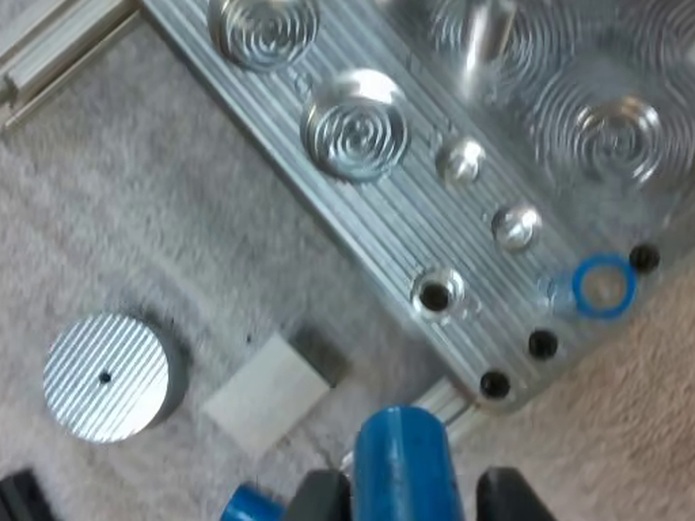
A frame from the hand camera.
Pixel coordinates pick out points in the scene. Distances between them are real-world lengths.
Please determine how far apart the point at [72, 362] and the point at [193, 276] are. approximately 61 mm
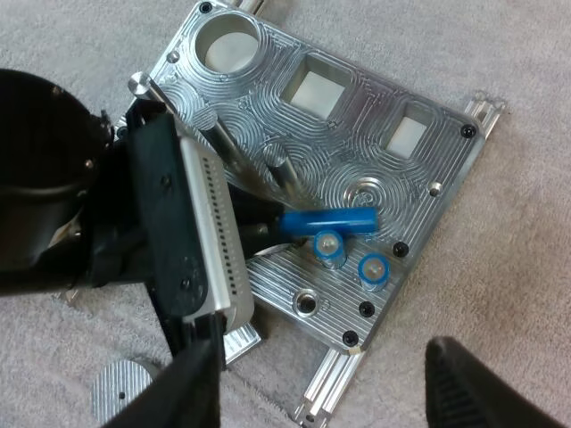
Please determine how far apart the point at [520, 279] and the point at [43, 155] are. approximately 334 mm
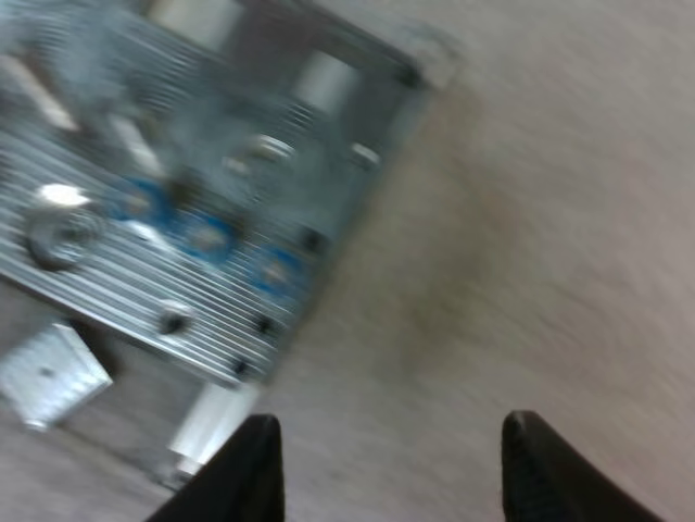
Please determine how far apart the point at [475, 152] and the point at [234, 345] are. approximately 183 mm
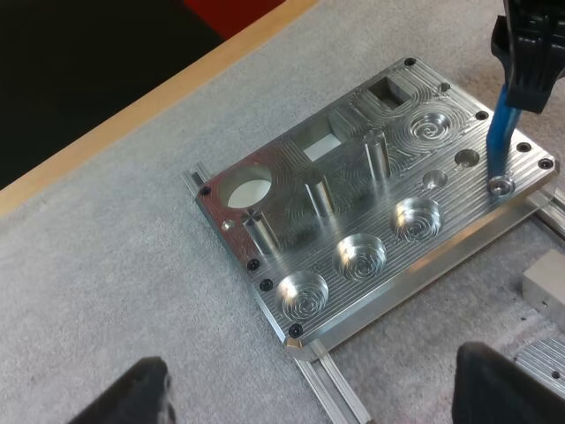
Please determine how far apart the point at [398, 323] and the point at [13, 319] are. approximately 370 mm
